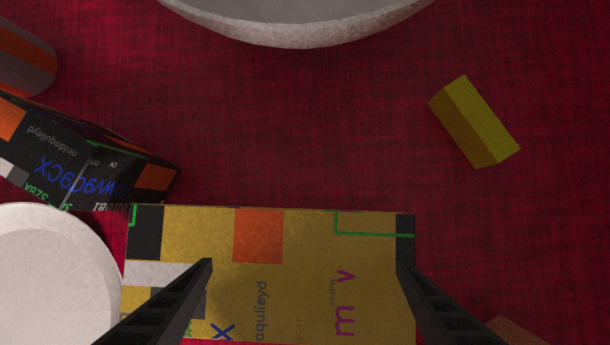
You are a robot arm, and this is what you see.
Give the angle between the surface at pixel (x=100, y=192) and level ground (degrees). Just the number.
90

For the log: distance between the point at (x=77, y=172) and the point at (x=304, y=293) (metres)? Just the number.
0.13

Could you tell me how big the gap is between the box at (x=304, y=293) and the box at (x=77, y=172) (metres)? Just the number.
0.02

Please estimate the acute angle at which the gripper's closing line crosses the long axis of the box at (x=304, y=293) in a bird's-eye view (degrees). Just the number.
1

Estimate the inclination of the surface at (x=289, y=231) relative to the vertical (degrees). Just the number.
90

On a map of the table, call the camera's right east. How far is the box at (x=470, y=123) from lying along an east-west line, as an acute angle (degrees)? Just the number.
58

